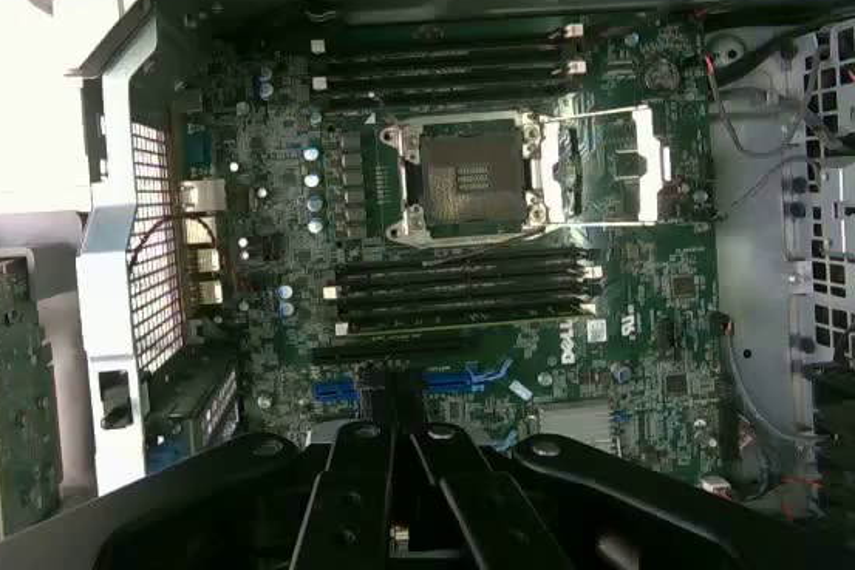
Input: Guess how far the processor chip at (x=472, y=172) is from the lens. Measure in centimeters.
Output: 35.0 cm
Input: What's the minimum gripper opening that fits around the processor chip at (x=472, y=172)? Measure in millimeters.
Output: 59 mm
